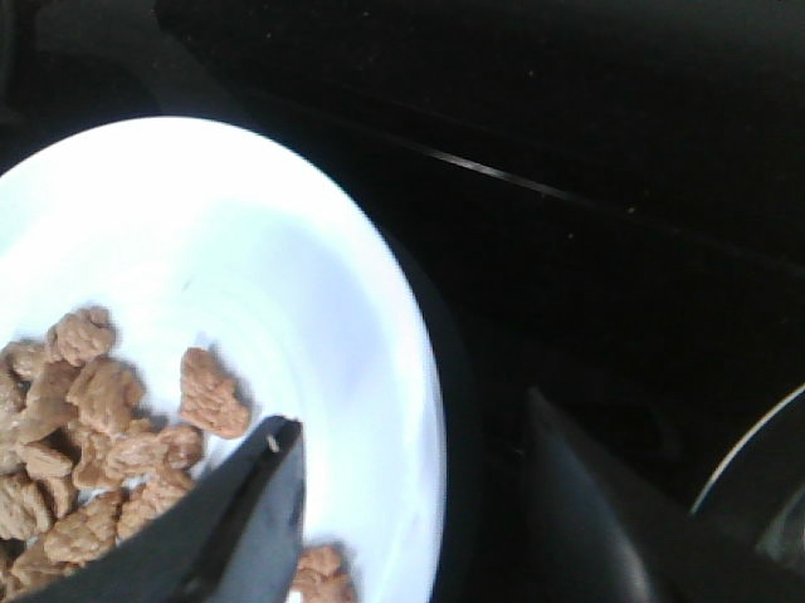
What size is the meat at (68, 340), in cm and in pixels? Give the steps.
Real size ≈ 2.1 cm
Endpoints: (45, 349), (110, 327)
Apparent size = √((110 − 45)² + (349 − 327)²) = 69 px
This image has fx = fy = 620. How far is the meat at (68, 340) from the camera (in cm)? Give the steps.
Depth = focal length × real size / apparent size = 620 × 2.1 / 69 = 18.9 cm
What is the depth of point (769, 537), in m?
0.121
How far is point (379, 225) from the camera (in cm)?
17.0
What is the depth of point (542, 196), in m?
0.158
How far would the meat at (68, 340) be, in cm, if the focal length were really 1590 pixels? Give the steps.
Depth = focal length × real size / apparent size = 1590 × 2.1 / 69 = 48.4 cm
